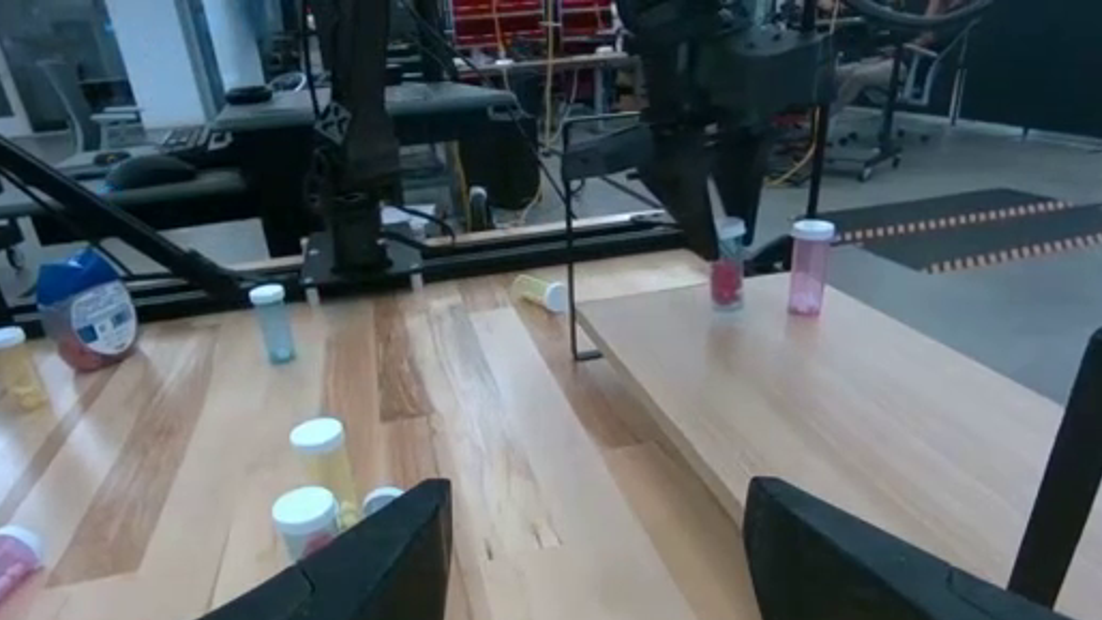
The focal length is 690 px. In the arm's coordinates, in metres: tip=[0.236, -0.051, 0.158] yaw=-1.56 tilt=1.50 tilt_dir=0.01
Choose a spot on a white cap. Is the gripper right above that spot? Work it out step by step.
White cap: pixel (318, 438)
Going straight down, the gripper lands: below the picture
Error right in the picture ≈ -0.130 m
Error up in the picture ≈ 0.215 m
Picture right, in the arm's axes = (cos(yaw), sin(yaw)) = (cos(-1.56), sin(-1.56)) = (0.011, -1.000)
Picture up, in the arm's axes = (-sin(yaw), cos(yaw)) = (1.000, 0.011)
Move = error right × picture right + error up × picture up = -0.130 × (0.011, -1.000) + 0.215 × (1.000, 0.011) = (0.214, 0.132) m
New position = tip + move = (0.236, -0.051) + (0.214, 0.132) = (0.450, 0.081) m
Distance to move = √(0.214² + 0.132²) = 0.251 m
Lined up (within 0.02 m)? 0.251 ≥ 0.02, so no
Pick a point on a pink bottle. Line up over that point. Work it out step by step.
Pink bottle: pixel (813, 232)
Going straight down, the gripper lands: below the picture
Error right in the picture ≈ 0.170 m
Error up in the picture ≈ 0.369 m
Picture right, in the arm's axes = (cos(yaw), sin(yaw)) = (cos(-1.56), sin(-1.56)) = (0.011, -1.000)
Picture up, in the arm's axes = (-sin(yaw), cos(yaw)) = (1.000, 0.011)
Move = error right × picture right + error up × picture up = 0.170 × (0.011, -1.000) + 0.369 × (1.000, 0.011) = (0.371, -0.166) m
New position = tip + move = (0.236, -0.051) + (0.371, -0.166) = (0.607, -0.217) m
Distance to move = √(0.371² + (-0.166)²) = 0.406 m
Lined up to begin with (within 0.02 m)? 0.406 ≥ 0.02, so no
